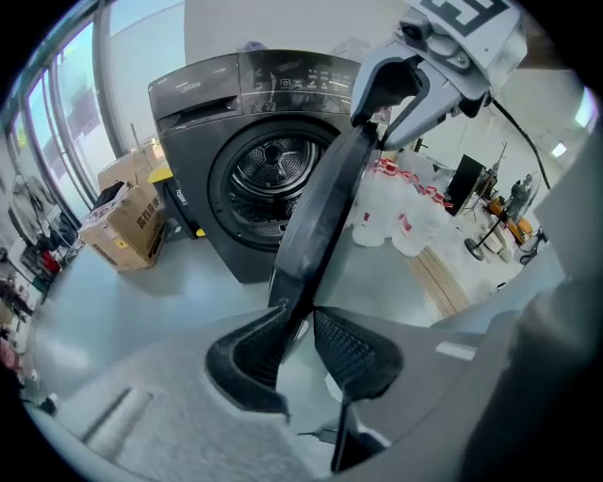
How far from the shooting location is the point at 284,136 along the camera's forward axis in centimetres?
29.0

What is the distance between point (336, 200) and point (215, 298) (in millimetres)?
827

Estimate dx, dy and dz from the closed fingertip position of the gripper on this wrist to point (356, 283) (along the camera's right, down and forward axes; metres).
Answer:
(0.310, 0.204, 0.640)

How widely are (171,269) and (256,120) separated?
1032 millimetres

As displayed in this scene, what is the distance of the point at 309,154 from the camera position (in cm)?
38.2

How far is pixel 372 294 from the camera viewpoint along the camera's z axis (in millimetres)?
710

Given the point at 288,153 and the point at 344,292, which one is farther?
the point at 344,292

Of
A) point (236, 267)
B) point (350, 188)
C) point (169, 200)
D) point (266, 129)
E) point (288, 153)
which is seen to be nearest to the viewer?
point (350, 188)

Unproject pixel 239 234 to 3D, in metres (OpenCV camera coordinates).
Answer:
(-0.213, -0.012, 0.479)

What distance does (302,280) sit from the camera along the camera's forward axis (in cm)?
10.8

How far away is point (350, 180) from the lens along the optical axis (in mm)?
102

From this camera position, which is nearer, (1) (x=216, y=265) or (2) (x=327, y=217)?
(2) (x=327, y=217)

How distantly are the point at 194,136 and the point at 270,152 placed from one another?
196 millimetres

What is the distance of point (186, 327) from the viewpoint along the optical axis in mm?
545

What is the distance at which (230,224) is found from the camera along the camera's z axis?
438 millimetres

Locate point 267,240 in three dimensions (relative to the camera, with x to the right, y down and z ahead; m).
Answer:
(-0.127, 0.009, 0.538)

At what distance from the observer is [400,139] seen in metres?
0.108

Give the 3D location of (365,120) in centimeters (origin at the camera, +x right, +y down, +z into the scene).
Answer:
(7.7, -13.9, 13.1)

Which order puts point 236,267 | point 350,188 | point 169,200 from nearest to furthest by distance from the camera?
1. point 350,188
2. point 236,267
3. point 169,200

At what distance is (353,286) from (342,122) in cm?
74.1

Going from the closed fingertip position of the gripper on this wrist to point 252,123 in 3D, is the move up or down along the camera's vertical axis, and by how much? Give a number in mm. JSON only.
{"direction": "up", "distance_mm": 300}

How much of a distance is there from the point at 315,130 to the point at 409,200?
84.9cm

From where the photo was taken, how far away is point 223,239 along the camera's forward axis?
0.460 metres

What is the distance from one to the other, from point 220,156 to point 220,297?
0.692 metres

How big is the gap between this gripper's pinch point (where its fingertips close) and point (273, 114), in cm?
35.1

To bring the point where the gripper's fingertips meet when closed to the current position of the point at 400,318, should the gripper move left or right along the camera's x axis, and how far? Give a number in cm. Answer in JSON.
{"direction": "right", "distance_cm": 54.5}

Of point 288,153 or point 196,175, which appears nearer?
point 196,175
